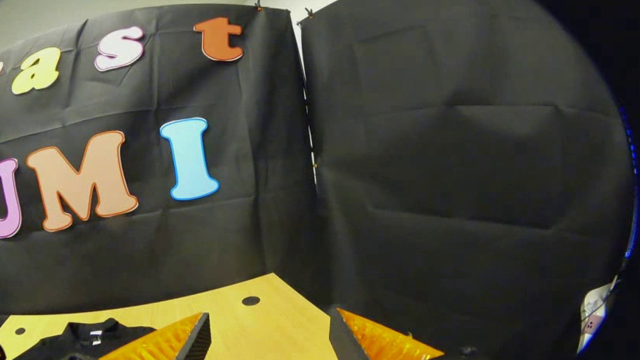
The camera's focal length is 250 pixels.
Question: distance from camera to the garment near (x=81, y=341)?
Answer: ~280 mm.

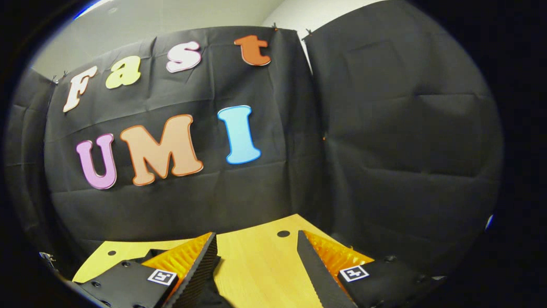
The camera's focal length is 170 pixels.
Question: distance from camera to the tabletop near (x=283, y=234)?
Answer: ~669 mm.

